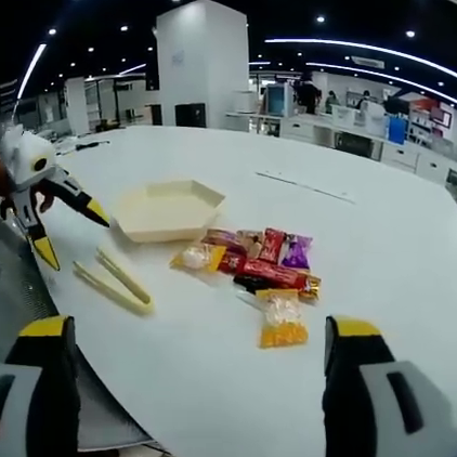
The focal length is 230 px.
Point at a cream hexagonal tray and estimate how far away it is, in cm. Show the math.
Location: (172, 211)
Endpoints: (114, 215), (218, 207)
Size in the image = sqrt((218 - 114)**2 + (215 - 207)**2) = 104 px
True size ~ 20.2 cm
Depth = focal length * true size / size in the image = 230 * 20.2 / 104 = 44.7 cm
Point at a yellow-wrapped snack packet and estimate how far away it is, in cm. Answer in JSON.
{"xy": [283, 328], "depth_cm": 20.7}
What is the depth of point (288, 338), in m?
0.20
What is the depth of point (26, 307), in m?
0.23
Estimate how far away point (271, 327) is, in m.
0.21
